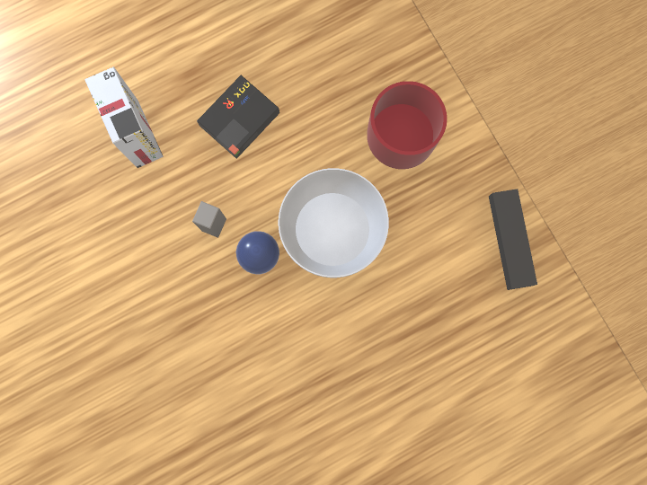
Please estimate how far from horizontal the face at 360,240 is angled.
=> 0°.
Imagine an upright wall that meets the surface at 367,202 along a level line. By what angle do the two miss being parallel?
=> 31°.
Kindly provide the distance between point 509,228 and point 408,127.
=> 14 cm.
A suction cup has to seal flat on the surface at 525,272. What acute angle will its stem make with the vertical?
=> 0°.
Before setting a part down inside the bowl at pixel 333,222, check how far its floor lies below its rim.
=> 4 cm.
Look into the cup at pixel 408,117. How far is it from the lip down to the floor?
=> 5 cm.
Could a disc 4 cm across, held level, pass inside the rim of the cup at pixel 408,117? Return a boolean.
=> True
